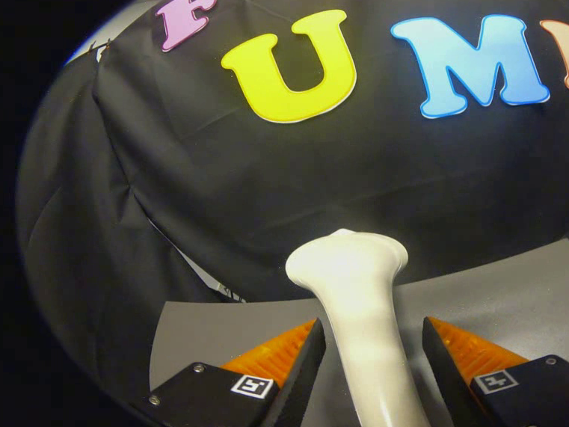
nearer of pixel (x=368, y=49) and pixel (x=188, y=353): Pixel (x=188, y=353).
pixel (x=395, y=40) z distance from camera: 0.35 m.
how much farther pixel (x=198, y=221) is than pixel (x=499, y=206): 0.24 m.
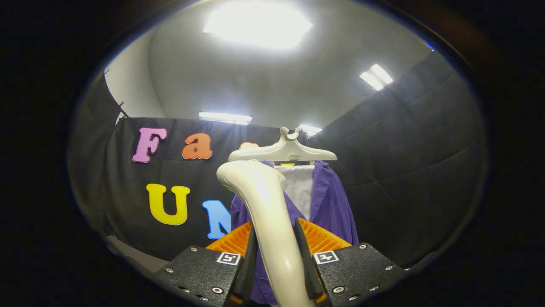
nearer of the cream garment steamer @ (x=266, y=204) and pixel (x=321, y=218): The cream garment steamer @ (x=266, y=204).
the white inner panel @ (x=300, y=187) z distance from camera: 0.37 m.
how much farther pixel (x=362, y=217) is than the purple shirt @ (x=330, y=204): 0.30 m.
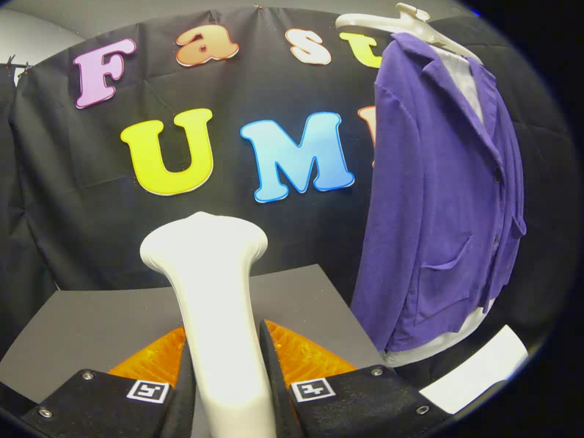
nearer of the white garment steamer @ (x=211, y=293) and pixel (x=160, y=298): The white garment steamer @ (x=211, y=293).
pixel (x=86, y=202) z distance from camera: 0.57 m.
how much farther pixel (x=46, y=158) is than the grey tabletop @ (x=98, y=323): 0.22 m.
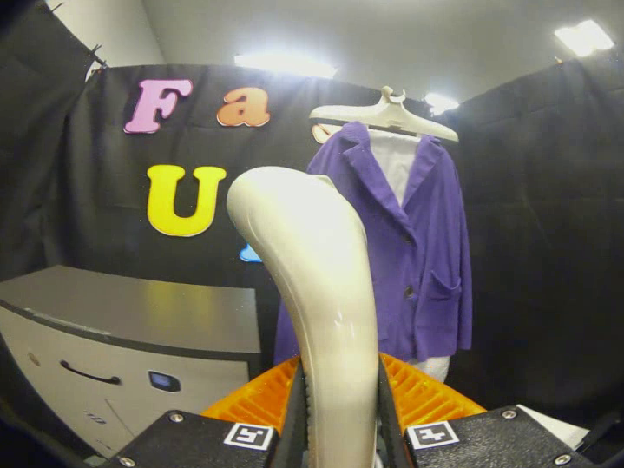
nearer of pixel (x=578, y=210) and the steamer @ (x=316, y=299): The steamer @ (x=316, y=299).
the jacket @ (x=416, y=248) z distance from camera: 0.54 m.
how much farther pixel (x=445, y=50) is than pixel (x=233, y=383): 1.53 m.
